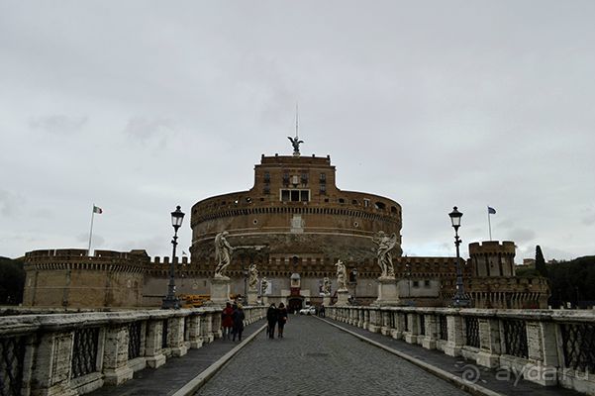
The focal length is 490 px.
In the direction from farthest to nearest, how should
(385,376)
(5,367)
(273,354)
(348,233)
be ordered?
(348,233) > (273,354) > (385,376) > (5,367)

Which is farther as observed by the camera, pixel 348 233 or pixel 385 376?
pixel 348 233

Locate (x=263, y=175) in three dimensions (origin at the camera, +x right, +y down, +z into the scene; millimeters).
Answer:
(-5382, -3562, 78562)

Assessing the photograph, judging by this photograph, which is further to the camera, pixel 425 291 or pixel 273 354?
pixel 425 291

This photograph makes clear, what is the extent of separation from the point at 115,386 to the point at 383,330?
12762mm

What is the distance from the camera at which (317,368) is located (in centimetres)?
959

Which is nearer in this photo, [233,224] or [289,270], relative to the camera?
[289,270]

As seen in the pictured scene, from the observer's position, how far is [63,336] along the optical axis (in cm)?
518

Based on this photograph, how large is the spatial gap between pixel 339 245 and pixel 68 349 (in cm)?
7040

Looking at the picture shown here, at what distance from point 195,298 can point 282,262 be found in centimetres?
1401

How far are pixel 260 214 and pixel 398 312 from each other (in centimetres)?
6093

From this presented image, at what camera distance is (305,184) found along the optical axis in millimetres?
78438

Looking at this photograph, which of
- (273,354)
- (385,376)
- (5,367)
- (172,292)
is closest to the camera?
(5,367)

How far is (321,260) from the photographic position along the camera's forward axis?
218ft

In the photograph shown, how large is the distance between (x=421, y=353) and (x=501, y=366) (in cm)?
316

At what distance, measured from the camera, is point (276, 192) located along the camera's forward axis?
254 ft

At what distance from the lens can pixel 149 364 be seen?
851 cm

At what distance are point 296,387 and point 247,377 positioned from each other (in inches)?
52.1

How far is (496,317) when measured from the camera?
831cm

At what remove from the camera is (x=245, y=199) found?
258 ft

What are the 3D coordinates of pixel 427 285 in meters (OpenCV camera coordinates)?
(17.19, 11.61, 65.12)

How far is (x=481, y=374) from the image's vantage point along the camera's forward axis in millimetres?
7930

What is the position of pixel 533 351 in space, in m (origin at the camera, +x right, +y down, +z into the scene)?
(3.40, 2.22, 7.08)
